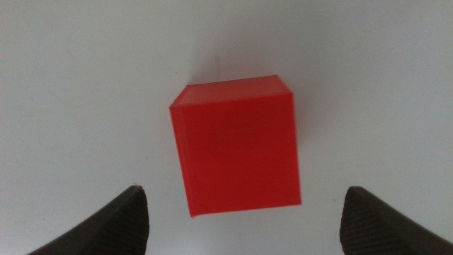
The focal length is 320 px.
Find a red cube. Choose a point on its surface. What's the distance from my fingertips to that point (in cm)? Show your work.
Where the fingertips would meet: at (244, 212), depth: about 11.9 cm
Red cube: at (237, 152), depth: about 13.7 cm
Forward = object depth - fingertip depth = 13.7 - 11.9 = 1.8 cm
Right of the fingertips: about -0.2 cm
Down from the fingertips: about -2.0 cm
Distance = sqrt(forward^2 + right^2 + down^2) = sqrt(1.8^2 + (-0.2)^2 + (-2.0)^2) = 2.7 cm
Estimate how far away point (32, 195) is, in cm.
19.4
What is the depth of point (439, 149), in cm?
18.4
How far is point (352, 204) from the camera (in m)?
0.108
